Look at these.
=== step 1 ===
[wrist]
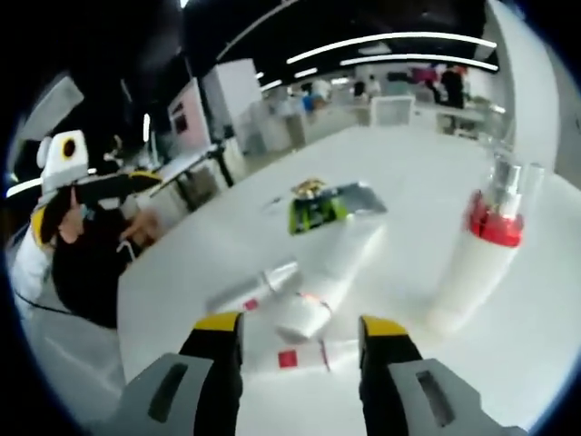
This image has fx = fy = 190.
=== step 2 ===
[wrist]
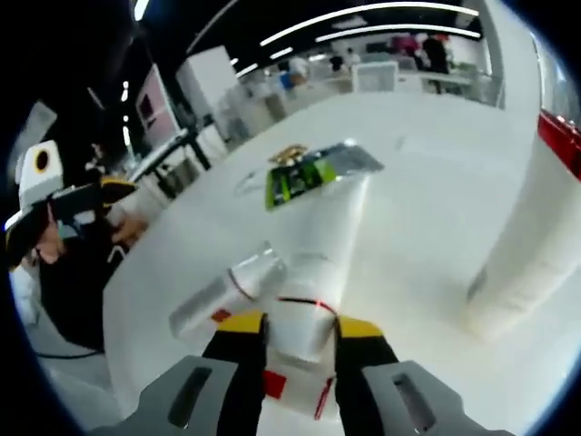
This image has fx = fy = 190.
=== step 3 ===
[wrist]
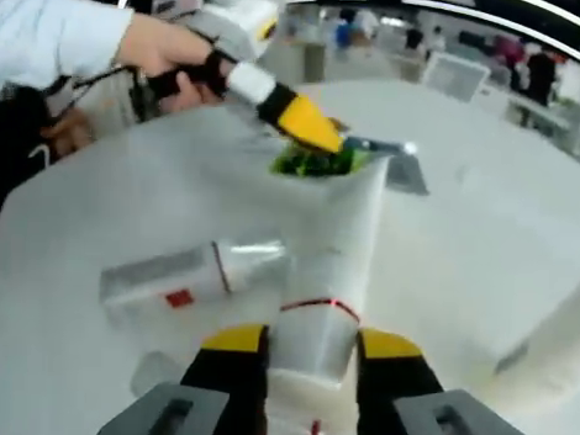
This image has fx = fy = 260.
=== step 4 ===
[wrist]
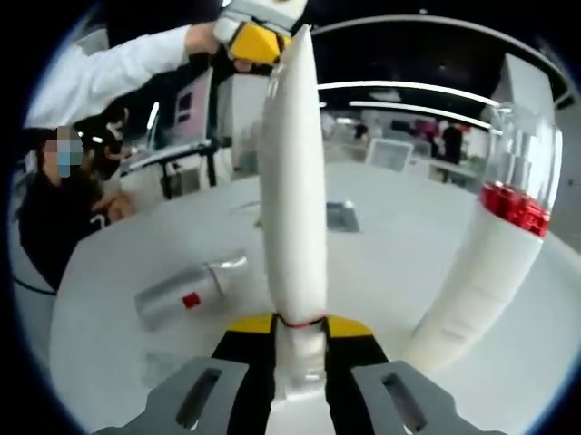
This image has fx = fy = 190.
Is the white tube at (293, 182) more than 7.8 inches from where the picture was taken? Nope.
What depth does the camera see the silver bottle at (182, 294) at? 5.4 inches.
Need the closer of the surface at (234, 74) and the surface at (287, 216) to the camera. The surface at (287, 216).
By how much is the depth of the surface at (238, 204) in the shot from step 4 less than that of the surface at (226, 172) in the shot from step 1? 14.0 inches.
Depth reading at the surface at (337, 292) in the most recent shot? 6.7 inches.
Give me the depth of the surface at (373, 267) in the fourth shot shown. 7.9 inches.
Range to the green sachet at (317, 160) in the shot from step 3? 10.4 inches.
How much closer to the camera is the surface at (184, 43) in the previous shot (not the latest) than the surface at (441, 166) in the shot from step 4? 61.1 inches.
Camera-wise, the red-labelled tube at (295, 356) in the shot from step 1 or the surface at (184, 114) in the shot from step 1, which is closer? The red-labelled tube at (295, 356) in the shot from step 1.
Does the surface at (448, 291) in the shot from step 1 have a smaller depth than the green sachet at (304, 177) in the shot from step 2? Yep.
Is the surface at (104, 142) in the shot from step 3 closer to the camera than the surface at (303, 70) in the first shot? Yep.
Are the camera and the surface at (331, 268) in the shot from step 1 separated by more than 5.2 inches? Yep.
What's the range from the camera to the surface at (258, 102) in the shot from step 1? 123.8 inches.
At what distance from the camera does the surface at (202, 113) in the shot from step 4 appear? 18.3 inches.
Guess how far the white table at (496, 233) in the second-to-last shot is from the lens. 7.5 inches.
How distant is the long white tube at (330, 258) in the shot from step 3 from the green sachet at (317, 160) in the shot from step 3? 6.2 inches.
